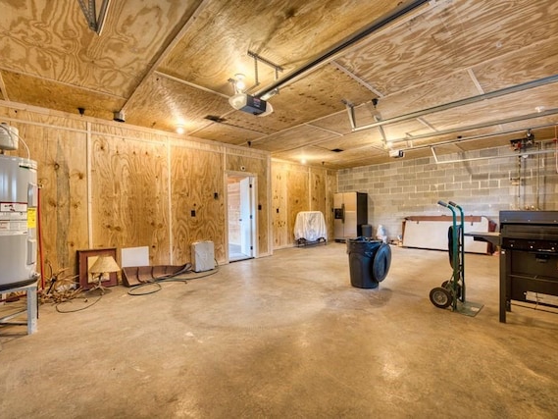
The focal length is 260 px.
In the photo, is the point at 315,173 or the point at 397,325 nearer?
the point at 397,325

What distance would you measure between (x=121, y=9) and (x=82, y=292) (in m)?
3.62

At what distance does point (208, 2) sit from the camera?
176 cm

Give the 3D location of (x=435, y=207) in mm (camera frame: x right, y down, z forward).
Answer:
(4338, -53, 6869)

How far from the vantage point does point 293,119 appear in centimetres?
404

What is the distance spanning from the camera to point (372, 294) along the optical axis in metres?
3.31

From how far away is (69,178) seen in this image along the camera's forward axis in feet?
12.7

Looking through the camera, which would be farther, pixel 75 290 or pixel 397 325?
pixel 75 290

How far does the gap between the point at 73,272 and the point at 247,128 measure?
3.41 m

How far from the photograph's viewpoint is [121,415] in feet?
4.94

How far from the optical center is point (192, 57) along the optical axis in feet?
7.91

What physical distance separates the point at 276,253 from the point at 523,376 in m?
5.24

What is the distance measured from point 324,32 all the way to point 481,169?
6220 millimetres

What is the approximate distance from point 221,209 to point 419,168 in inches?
221

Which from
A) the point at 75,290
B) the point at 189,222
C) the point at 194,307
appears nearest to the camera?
the point at 194,307

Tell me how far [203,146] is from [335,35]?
3653 millimetres

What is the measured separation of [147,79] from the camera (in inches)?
111

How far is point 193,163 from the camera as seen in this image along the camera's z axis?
5045 mm

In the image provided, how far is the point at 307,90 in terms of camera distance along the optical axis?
119 inches

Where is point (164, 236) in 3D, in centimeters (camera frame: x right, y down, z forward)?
(-201, 49, 467)

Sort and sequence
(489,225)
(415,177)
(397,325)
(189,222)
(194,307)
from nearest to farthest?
1. (397,325)
2. (194,307)
3. (189,222)
4. (489,225)
5. (415,177)

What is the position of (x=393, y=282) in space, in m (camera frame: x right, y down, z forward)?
(1.76, 1.11, 3.84)

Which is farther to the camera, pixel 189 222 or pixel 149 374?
pixel 189 222
